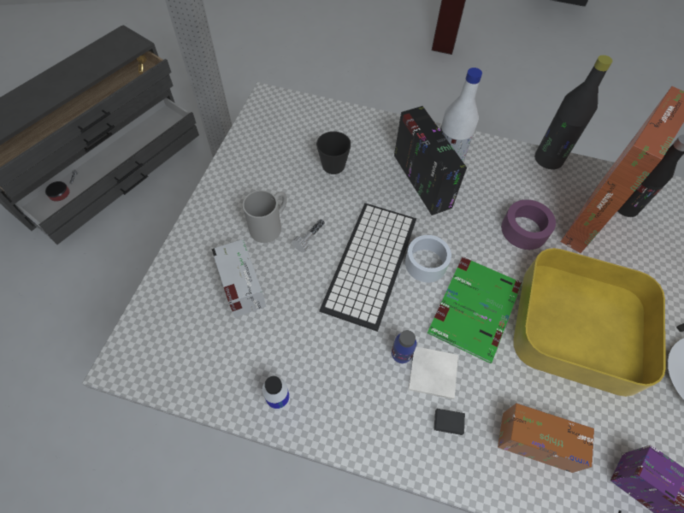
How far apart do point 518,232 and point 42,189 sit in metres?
1.904

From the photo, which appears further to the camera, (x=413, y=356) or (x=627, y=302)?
(x=627, y=302)

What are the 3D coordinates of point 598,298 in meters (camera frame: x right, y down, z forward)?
(0.561, 0.092, 1.056)

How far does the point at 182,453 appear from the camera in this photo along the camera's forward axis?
161.2 centimetres

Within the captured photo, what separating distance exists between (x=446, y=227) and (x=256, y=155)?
51.8 centimetres

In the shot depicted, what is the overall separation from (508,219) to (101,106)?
159.8 cm

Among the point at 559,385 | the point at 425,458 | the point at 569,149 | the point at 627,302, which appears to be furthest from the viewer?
the point at 569,149

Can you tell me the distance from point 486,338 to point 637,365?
0.307 m

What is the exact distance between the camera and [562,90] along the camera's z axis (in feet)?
8.425

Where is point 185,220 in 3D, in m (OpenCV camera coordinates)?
(-0.369, -0.086, 1.144)

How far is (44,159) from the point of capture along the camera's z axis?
5.987ft

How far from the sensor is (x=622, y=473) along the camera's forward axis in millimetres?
844

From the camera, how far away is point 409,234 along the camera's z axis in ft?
3.671

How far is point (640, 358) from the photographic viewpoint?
988 millimetres

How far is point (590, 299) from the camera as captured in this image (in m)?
1.055

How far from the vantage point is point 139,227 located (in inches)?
81.39

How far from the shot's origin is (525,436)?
83.3cm

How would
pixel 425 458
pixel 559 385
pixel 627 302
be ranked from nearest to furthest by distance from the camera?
1. pixel 425 458
2. pixel 559 385
3. pixel 627 302

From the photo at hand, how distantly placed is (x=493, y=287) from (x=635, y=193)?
0.410 metres

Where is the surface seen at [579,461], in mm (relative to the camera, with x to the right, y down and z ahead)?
(399, 345, 814)

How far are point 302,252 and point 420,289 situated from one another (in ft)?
0.909

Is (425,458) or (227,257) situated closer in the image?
(425,458)
